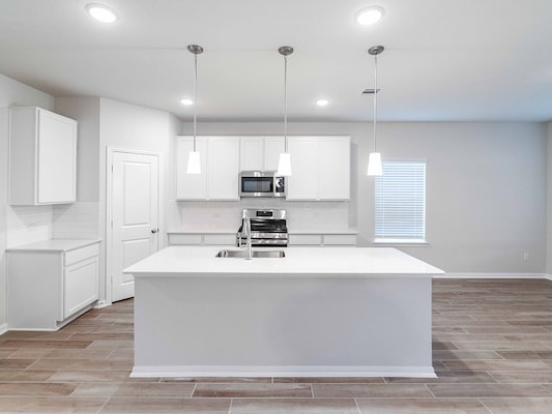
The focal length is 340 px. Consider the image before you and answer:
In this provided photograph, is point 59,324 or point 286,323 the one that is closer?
point 286,323

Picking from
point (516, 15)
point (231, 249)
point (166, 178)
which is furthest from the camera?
point (166, 178)

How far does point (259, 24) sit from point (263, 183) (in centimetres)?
292

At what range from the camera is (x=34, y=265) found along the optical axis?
3.62 meters

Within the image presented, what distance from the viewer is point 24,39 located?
2.79 meters

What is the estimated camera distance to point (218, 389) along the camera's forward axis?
2.49 m

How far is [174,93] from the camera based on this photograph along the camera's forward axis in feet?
13.6

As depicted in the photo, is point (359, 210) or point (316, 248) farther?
point (359, 210)

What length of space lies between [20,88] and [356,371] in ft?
14.6

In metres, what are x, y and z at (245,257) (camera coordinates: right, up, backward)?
(-0.27, -0.46, -3.14)

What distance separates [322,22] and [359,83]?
1.37 meters

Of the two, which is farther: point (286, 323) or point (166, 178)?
point (166, 178)

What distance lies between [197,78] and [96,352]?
2.79 m

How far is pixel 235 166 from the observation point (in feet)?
17.3

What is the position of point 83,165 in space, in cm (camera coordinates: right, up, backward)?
(-238, 52, -434)

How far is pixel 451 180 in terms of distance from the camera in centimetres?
547

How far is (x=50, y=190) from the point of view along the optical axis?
384cm

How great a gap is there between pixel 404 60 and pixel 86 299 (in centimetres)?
424

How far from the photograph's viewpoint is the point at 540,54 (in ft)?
9.24

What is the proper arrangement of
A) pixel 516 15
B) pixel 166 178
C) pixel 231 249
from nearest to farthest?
1. pixel 516 15
2. pixel 231 249
3. pixel 166 178

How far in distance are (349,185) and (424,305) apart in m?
2.84

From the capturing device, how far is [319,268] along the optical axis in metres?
2.61

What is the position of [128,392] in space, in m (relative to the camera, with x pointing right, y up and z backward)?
(-1.04, -1.32, -2.47)
